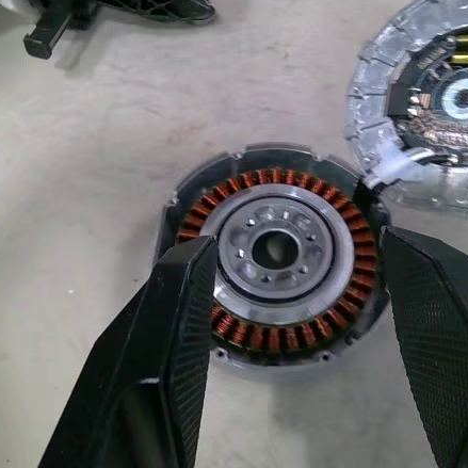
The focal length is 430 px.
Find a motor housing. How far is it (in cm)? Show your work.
Pixel: (273, 260)
Opposite edges: (225, 155), (340, 354)
Size in the image = sqrt((340 - 225)^2 + (354 - 155)^2) = 230 px
Actual size ≈ 9.2 cm
Distance = focal length * actual size / size in the image = 430 * 9.2 / 230 = 17.2 cm
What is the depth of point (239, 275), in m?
0.16
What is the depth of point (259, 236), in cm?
16.6
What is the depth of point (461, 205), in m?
0.15
